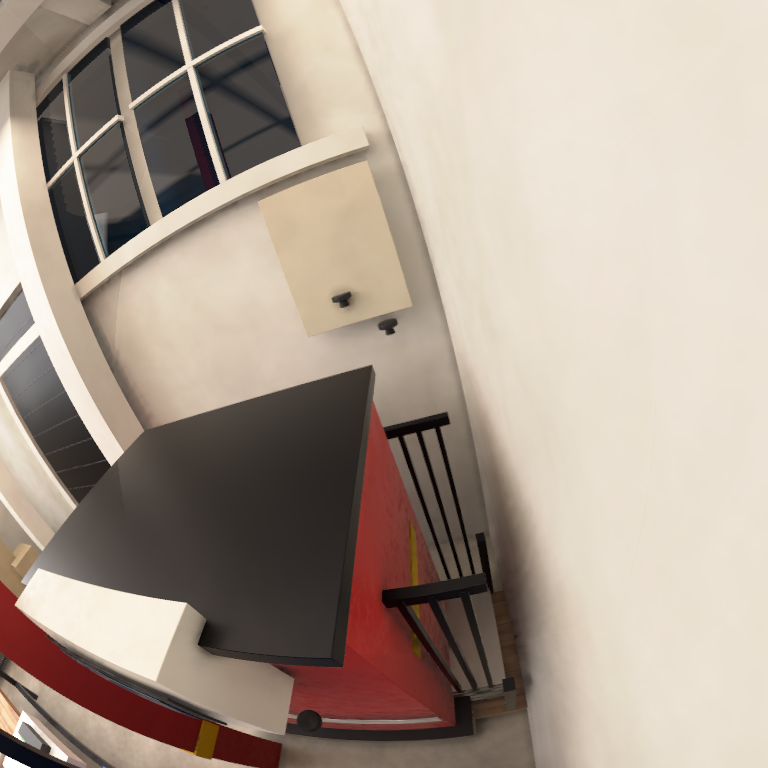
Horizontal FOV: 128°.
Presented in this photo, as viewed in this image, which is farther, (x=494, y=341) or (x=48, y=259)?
(x=48, y=259)

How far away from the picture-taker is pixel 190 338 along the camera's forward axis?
59.96 inches

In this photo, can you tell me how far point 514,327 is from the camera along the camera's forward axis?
388 mm

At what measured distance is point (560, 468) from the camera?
0.325 m

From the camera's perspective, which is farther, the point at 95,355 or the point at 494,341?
the point at 95,355

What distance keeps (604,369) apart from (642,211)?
109 millimetres

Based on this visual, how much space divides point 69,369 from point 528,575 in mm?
2141

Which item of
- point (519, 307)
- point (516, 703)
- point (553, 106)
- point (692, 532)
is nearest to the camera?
point (692, 532)

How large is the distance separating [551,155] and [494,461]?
0.910m

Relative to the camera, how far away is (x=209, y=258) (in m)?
1.350

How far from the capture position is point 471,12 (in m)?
0.138

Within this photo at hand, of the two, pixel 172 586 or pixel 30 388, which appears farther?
pixel 30 388

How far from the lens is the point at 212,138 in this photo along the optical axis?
1036mm

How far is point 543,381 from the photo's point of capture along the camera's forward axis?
32.7 cm

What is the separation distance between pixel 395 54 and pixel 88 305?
2.006 meters

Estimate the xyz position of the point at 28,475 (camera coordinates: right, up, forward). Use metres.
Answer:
(-3.896, -1.003, 2.219)

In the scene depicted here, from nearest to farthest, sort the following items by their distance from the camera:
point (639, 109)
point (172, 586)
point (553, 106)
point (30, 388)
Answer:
1. point (639, 109)
2. point (553, 106)
3. point (172, 586)
4. point (30, 388)

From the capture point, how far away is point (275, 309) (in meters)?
1.457

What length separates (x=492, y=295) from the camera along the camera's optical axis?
0.456m

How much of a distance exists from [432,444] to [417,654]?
3.637 ft

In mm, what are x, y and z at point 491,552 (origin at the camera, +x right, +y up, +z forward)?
(682, -1069, 1931)

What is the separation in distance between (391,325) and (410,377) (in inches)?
13.59

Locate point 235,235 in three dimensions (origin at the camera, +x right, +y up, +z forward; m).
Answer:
(-0.646, 0.646, 1.307)
